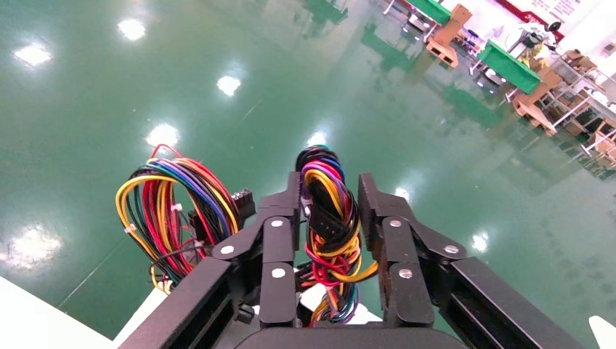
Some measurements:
Of the spot at pixel [23, 276] and the spot at pixel [363, 145], which sits deeper in the scene?
spot at pixel [363, 145]
What's the distance to the spot at pixel [460, 152] from the camera position? Answer in centimeters. Round it. Number only.
296
So how far away from us is the spot at pixel [332, 126] in this picture? Answer in centimeters. Round it. Number only.
223
Do you think the spot at pixel [551, 283] or the spot at pixel [497, 19] is closer to the camera?
spot at pixel [551, 283]
How far is the spot at pixel [13, 165] from me, looking through this camera? Answer in centimeters. Round it. Number only.
108
How far are the spot at pixel [551, 283] and the spot at pixel [23, 276] from each other? Answer in centimeters. Round it. Number only.
291
how far between the spot at pixel [332, 126] and the spot at pixel [363, 145]
Answer in centimeters. Round it. Number only.
27
